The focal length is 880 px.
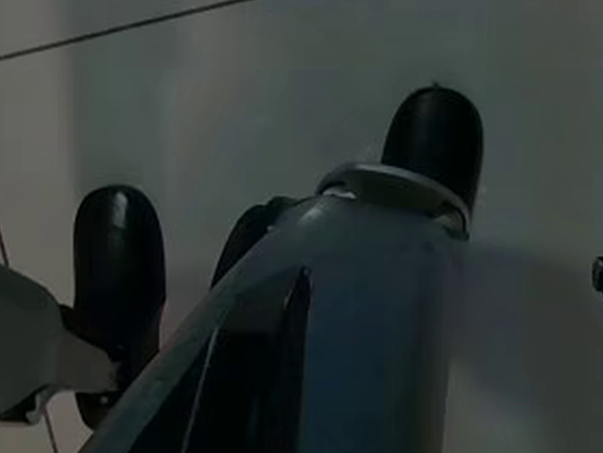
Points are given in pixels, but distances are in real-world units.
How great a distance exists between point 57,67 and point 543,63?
361mm

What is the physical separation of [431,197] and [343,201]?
4.5 cm

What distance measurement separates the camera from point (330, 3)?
0.609m

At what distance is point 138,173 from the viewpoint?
0.670 m

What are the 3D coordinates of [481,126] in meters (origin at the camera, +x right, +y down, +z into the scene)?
(0.126, -0.070, 0.597)

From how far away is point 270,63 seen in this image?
24.70 inches

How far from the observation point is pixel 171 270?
679 mm

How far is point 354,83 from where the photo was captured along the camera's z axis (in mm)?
616

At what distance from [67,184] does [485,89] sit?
1.069 ft

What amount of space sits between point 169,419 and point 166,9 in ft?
1.927

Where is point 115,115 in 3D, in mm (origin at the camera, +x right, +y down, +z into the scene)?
(-139, -84, 665)

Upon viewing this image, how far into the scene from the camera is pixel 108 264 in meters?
0.662

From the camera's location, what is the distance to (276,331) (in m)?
0.093

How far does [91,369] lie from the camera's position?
1.868ft

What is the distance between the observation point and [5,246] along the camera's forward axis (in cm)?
71.1

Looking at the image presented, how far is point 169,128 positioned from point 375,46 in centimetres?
16.7

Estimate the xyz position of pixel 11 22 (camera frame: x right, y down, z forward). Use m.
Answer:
(-0.218, -0.155, 0.670)

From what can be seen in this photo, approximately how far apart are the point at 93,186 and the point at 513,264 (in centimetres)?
32.1
